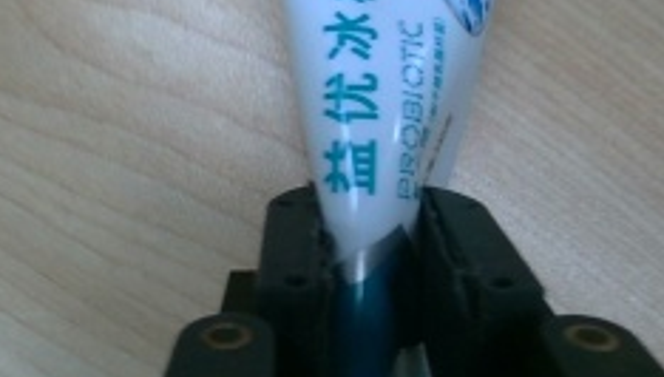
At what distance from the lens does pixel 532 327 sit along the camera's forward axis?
0.07m

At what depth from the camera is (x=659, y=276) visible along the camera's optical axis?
12.1cm

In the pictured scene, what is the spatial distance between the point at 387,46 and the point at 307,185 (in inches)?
1.58

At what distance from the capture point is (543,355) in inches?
2.69

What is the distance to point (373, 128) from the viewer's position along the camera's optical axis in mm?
88

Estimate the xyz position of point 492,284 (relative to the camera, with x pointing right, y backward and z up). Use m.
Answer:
(0.019, -0.075, -0.012)

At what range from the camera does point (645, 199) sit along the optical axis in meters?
0.12

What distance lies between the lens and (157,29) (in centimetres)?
12.1

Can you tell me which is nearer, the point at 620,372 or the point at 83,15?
the point at 620,372

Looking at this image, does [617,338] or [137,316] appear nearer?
[617,338]

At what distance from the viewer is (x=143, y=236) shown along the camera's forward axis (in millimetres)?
119

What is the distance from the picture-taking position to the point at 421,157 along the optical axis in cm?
9.2

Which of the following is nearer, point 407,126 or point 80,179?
point 407,126

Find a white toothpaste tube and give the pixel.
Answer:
(384, 29)

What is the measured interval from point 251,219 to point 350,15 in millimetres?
48

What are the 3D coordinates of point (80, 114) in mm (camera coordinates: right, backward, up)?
(-49, -120, 14)

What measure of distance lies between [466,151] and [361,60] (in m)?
0.04

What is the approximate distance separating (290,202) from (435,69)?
0.03m
